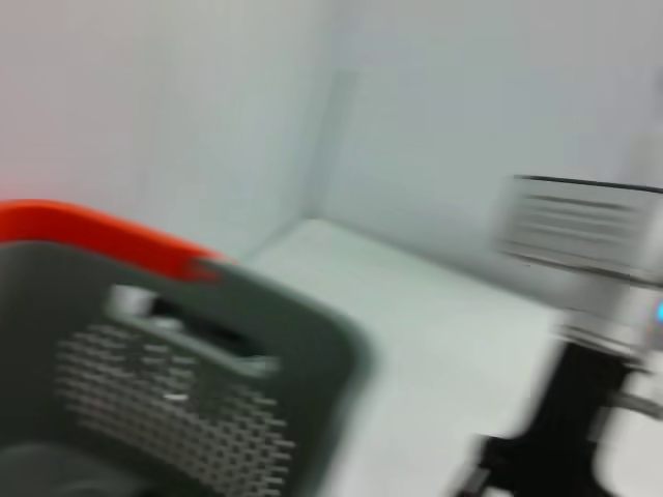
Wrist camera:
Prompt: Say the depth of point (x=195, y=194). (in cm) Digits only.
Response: 62.4

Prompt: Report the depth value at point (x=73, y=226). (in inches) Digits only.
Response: 15.4

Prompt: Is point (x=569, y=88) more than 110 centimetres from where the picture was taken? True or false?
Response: False

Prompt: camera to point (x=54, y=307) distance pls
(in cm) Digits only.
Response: 41.2

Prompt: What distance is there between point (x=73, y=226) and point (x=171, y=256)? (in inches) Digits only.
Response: 2.7

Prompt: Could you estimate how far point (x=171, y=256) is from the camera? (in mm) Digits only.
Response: 373

